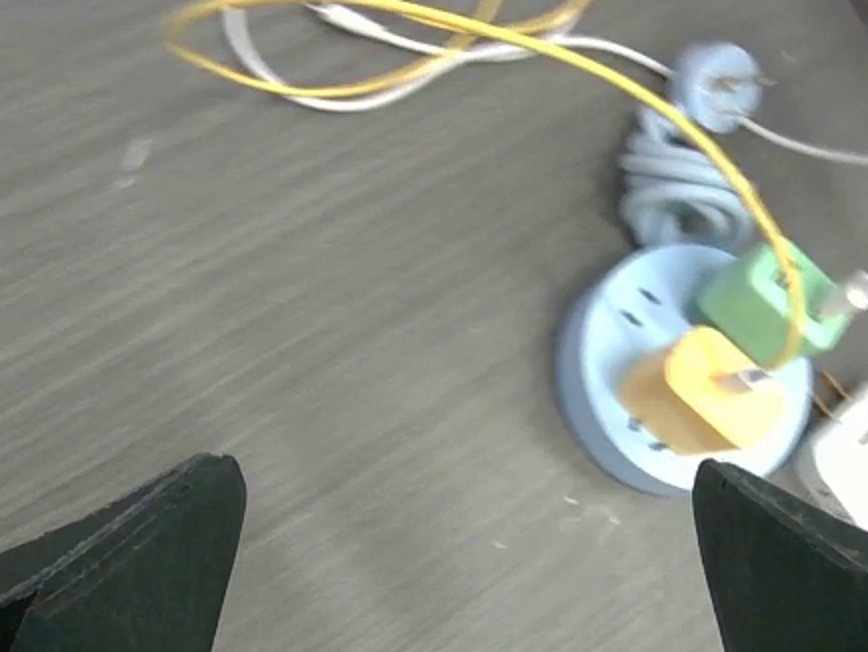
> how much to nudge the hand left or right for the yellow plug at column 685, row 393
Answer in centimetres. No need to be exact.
right 7
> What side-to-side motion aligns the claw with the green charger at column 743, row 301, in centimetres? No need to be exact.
right 10
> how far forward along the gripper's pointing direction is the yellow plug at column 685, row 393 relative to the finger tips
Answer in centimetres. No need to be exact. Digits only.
8
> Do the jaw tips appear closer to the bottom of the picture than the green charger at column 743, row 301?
yes
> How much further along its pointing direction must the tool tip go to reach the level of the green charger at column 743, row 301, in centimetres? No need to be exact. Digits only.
12
